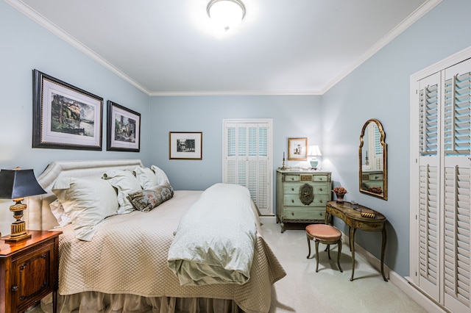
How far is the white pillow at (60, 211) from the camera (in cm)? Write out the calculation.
Edge pixels: (54, 200), (65, 226)
Physical span ≈ 26.8 cm
Span in the image = √((65 - 54)² + (226 - 200)²) = 28 px
Focal length ≈ 180 px
Distance = focal length × physical span / span in the image = 180 × 26.8 / 28 = 172.3 cm
